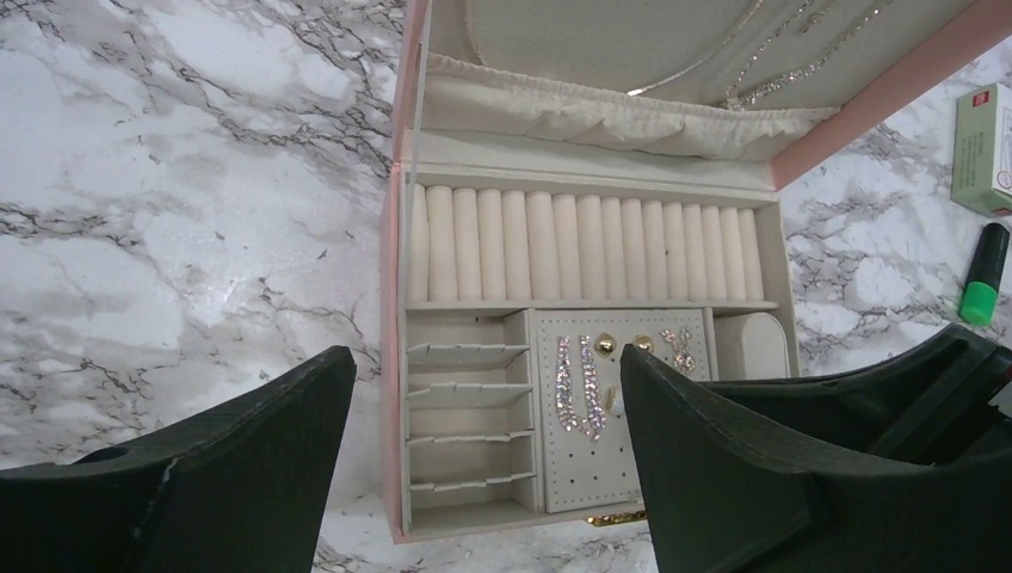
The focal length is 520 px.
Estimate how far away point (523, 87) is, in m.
0.218
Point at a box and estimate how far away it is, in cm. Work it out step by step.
Pixel: (981, 160)
Edges: (982, 88), (982, 213)
Size in the image = 213 - 88 = 125 px
Physical size ≈ 11.8 cm
Depth = focal length × physical size / size in the image = 520 × 11.8 / 125 = 49.1 cm
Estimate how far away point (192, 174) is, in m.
0.286
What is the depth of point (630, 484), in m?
0.255
